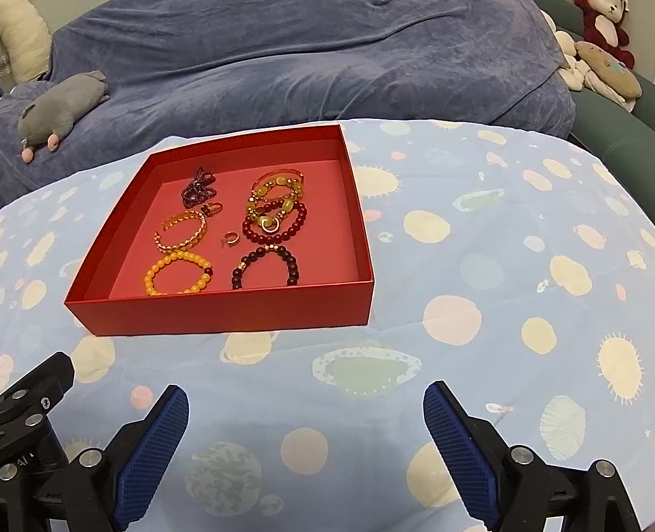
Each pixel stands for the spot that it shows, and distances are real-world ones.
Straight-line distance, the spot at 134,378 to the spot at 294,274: 15.5 cm.
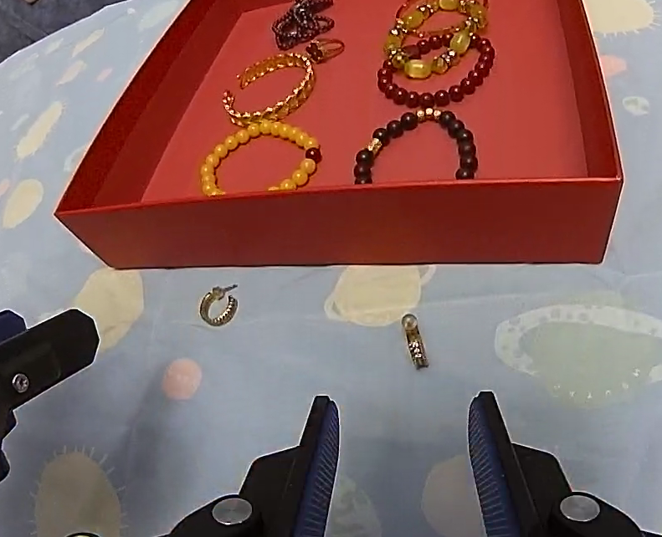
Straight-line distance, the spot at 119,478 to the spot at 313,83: 23.1 cm.
